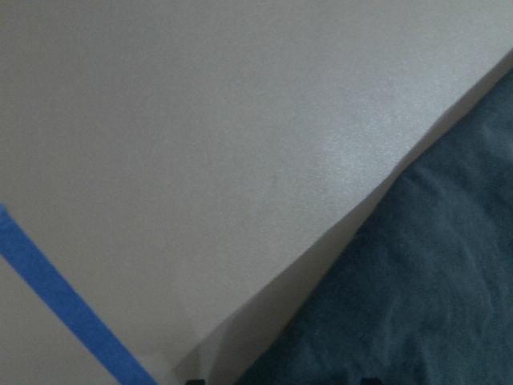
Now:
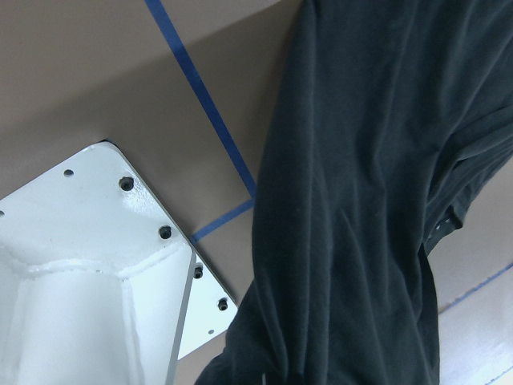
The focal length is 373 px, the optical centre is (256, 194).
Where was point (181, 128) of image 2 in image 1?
out of view
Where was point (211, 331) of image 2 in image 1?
out of view
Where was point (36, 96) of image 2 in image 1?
out of view
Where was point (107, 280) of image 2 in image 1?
out of view
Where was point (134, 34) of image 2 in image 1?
[30, 367]
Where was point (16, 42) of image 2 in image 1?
out of view
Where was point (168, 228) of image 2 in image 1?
out of view
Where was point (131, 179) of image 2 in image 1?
out of view
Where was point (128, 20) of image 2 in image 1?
[16, 347]
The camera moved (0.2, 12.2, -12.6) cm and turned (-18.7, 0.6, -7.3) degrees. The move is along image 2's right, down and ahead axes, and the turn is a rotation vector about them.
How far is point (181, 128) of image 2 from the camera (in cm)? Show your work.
Match in image 1: out of view, so can't triangulate
Estimated depth ≈ 31.6 cm
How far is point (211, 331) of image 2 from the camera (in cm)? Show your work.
Match in image 1: out of view, so can't triangulate
Estimated depth ≈ 44.0 cm
